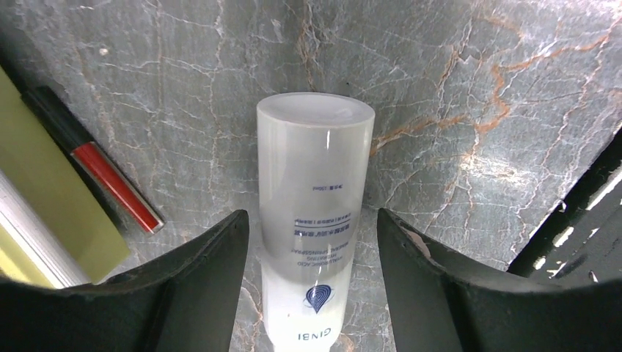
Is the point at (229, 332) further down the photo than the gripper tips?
yes
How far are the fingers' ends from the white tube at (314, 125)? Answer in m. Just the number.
0.056
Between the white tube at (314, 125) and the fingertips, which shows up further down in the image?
the fingertips
